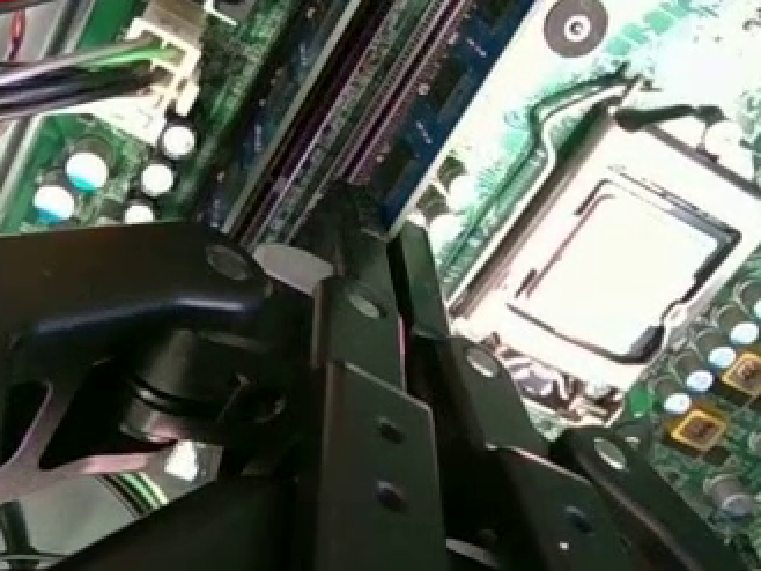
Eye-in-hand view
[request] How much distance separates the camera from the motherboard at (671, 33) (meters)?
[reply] 0.170 m
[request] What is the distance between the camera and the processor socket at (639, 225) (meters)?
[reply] 0.187 m
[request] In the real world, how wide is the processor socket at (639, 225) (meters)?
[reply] 0.055 m
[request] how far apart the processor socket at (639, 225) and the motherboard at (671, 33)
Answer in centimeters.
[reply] 3.8 cm
